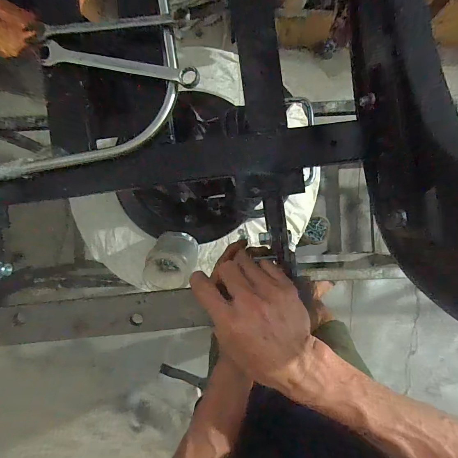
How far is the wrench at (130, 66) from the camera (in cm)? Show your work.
Edges: (46, 52), (199, 76)
Actual size across the line of sight ≈ 14.8 cm
Size in pixels = sqrt((199 - 46)^2 + (76 - 52)^2) = 155 px
Focal length ≈ 310 px
Distance from the camera = focal length * actual size / size in pixels = 310 * 14.8 / 155 = 29.6 cm
